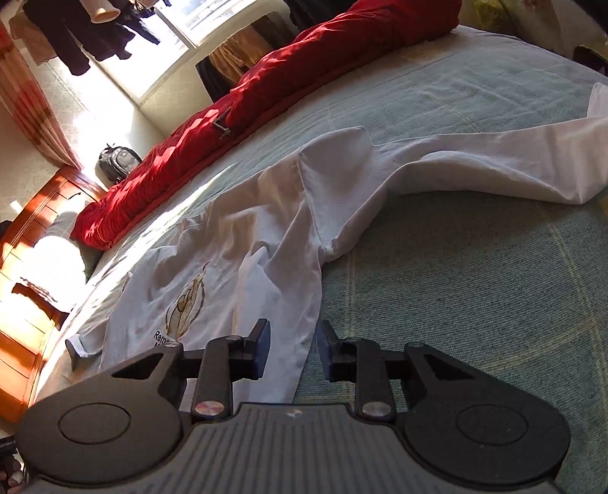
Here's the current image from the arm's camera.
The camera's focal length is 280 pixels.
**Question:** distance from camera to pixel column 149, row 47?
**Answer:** About 1729 millimetres

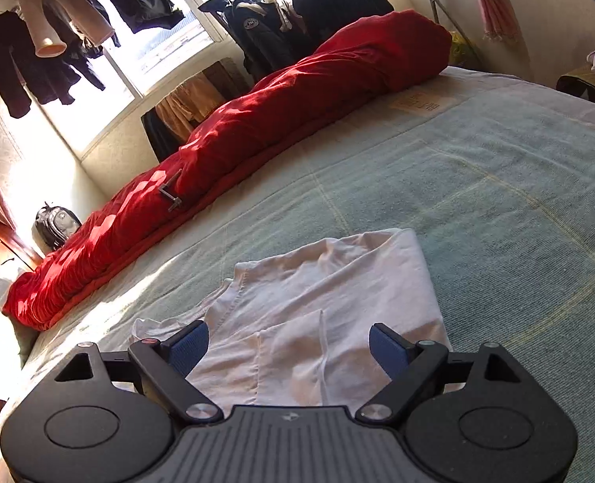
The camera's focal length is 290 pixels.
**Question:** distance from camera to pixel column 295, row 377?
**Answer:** About 174 millimetres

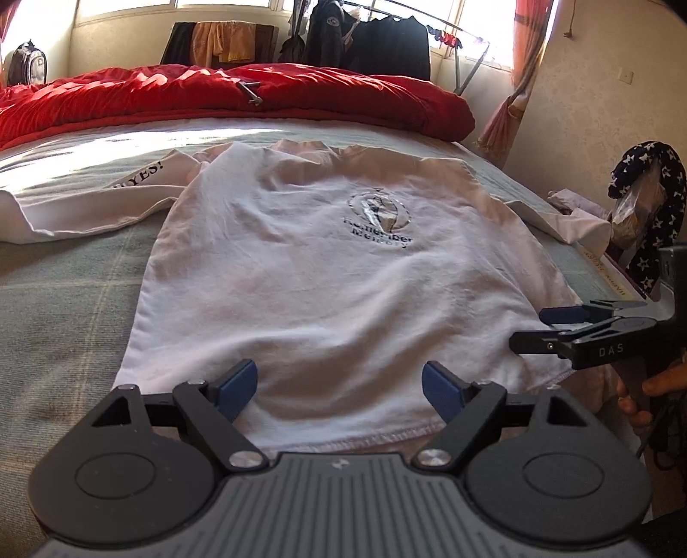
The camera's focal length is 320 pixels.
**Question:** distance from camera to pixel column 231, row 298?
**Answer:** About 209 millimetres

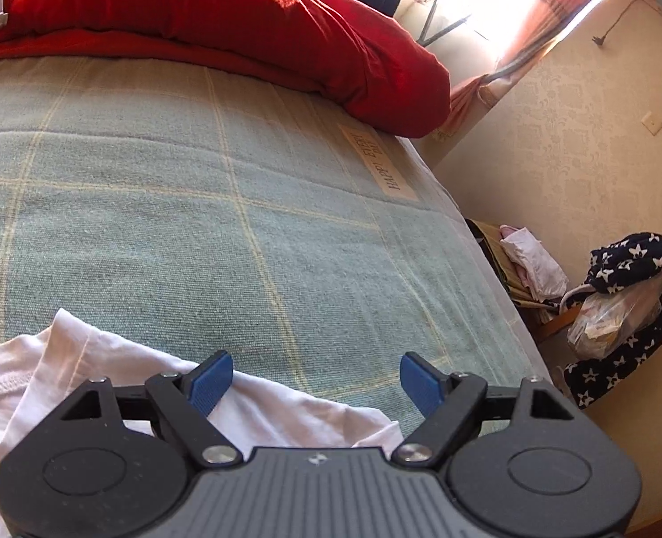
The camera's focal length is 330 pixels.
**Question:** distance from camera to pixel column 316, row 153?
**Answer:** About 350 millimetres

